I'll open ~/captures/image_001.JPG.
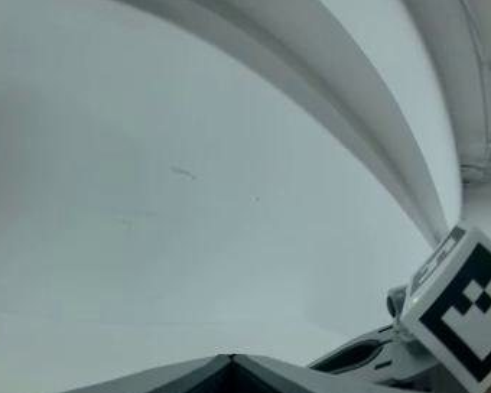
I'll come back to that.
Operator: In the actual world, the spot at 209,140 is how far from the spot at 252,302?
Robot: 14.1 in.
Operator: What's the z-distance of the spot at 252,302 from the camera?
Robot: 17.8 in.
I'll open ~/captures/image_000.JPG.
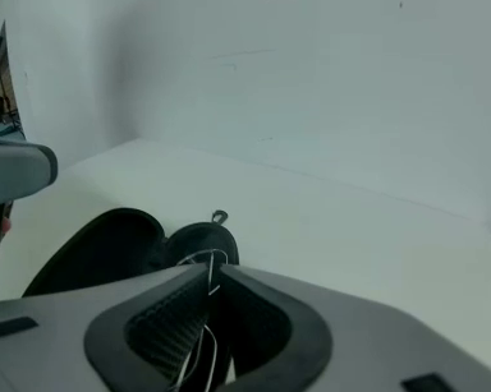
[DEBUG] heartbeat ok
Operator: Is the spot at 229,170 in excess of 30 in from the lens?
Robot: No.
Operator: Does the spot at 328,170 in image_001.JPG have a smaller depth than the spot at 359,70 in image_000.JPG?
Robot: No.
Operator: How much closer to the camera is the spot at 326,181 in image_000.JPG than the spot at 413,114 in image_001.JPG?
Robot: 16.4 in.
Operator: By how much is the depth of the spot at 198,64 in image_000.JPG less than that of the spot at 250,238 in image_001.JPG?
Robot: 6.6 in.
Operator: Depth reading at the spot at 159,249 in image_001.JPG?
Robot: 13.6 in.
